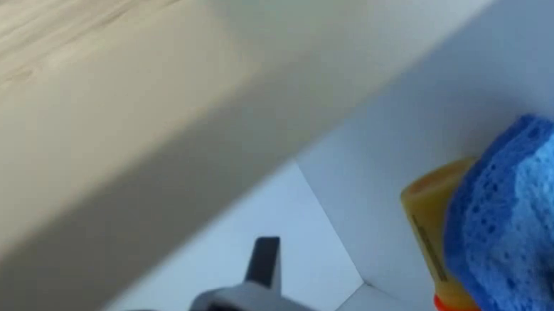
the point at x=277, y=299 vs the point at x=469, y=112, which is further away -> the point at x=469, y=112
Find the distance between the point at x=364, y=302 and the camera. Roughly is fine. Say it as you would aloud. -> thirty-nine centimetres
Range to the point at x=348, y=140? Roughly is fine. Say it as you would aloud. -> twenty-nine centimetres
